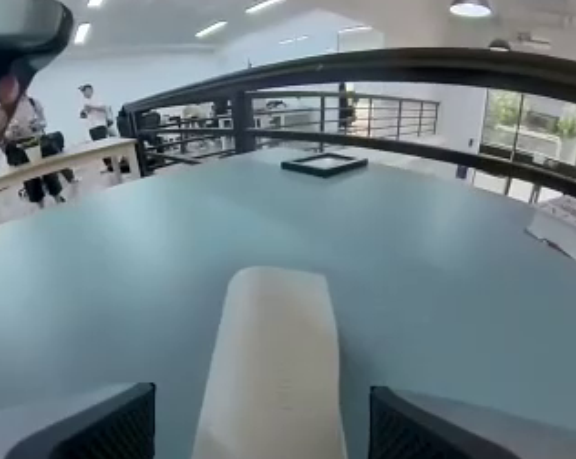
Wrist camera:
Which object, the spot at pixel (341, 235) or the spot at pixel (230, 215), has more distance to the camera?
spot at pixel (230, 215)
Which has the larger depth value, the spot at pixel (62, 42) or the spot at pixel (480, 308)?
spot at pixel (480, 308)
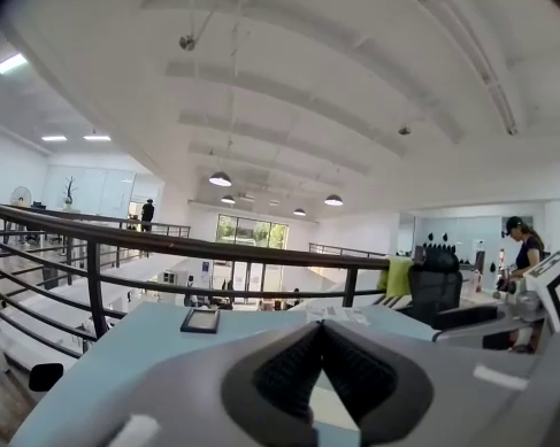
Which object, the spot at pixel (257, 117) or the spot at pixel (190, 264), has more distance to the camera?
spot at pixel (190, 264)
Which has the larger depth value, the spot at pixel (419, 241) or the spot at pixel (438, 126)?
spot at pixel (419, 241)
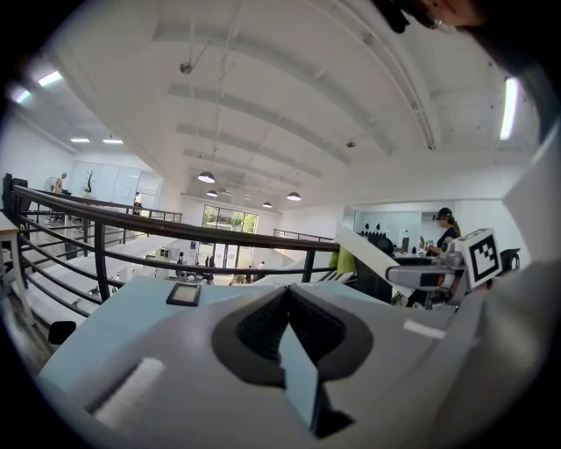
Which object, the spot at pixel (195, 217) or the spot at pixel (230, 157), has more distance to the camera?
spot at pixel (195, 217)
Which has the larger depth value, the spot at pixel (287, 218) or the spot at pixel (210, 194)?
spot at pixel (287, 218)
